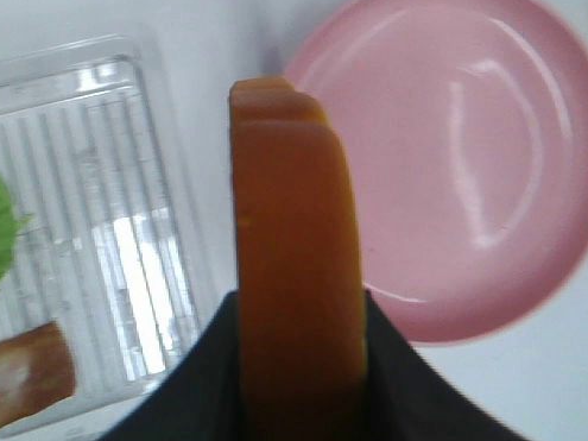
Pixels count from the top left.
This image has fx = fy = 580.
the depth at point [582, 313]? A rough figure will do. -> 15 in
What's the distance from my viewpoint to point [435, 344]? A rough figure will do. -> 13 in
Give me the range from the camera to point [400, 199]. A rough figure will do. -> 14 in
Which of these is closer to the viewer: point [105, 440] or point [586, 96]? -> point [105, 440]
How far is point [397, 214] from me, looking through this camera? A rough figure will do. -> 14 in
the depth at point [1, 208]? A rough figure will do. -> 13 in
